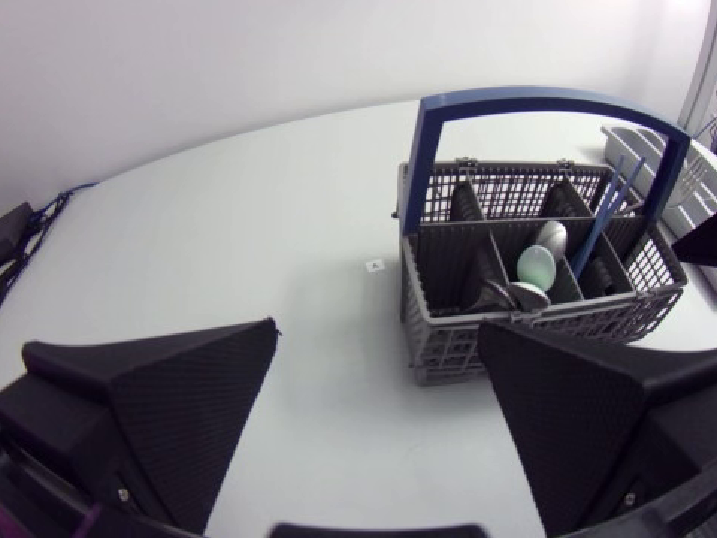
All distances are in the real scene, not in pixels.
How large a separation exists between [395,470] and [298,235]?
0.892 ft

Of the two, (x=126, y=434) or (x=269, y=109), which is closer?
(x=126, y=434)

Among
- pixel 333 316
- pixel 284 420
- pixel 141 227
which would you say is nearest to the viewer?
pixel 284 420

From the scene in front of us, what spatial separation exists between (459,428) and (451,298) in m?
0.114

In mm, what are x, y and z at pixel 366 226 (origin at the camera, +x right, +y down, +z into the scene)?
(9, -50, 393)

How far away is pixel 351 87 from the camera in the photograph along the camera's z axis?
568mm

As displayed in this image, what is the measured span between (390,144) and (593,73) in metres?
0.679

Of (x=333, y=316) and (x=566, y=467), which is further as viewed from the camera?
(x=333, y=316)

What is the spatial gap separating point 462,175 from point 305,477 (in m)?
0.281

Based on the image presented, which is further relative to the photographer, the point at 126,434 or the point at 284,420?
the point at 284,420

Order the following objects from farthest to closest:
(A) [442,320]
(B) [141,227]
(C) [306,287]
(B) [141,227]
(C) [306,287]
(A) [442,320]

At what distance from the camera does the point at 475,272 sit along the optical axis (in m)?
0.241

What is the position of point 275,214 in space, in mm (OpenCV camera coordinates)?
(-106, -68, 417)

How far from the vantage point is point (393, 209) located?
1.333ft

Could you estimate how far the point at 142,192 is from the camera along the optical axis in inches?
19.12

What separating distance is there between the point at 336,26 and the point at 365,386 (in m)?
0.548

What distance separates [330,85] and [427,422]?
56.2cm

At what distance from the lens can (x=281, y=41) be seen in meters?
0.466

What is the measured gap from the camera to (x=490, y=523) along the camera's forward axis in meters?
0.190

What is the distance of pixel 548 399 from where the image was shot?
6.8cm

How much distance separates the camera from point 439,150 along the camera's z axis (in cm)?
48.4

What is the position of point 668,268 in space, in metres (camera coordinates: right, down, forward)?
(0.261, 0.006, 0.197)

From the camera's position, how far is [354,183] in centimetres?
44.5
